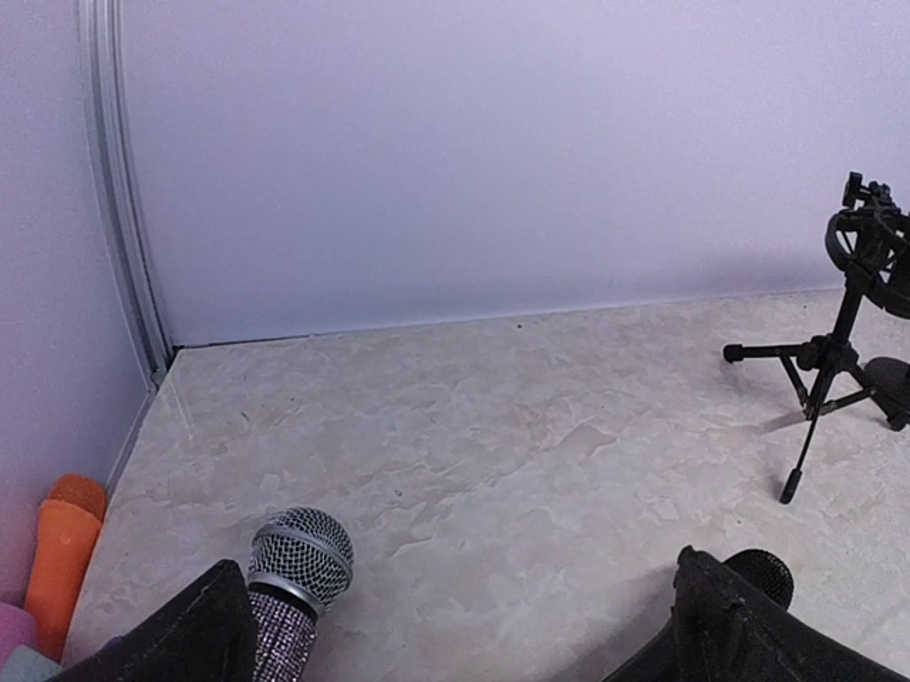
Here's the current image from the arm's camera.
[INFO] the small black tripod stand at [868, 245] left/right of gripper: right
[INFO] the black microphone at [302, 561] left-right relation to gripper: left
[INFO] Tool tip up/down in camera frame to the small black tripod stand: up
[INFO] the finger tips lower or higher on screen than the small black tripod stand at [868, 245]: lower
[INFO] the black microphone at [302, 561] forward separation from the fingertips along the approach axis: 7 centimeters
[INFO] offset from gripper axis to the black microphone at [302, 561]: left by 7 centimeters, down by 9 centimeters
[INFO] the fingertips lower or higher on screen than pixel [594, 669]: higher
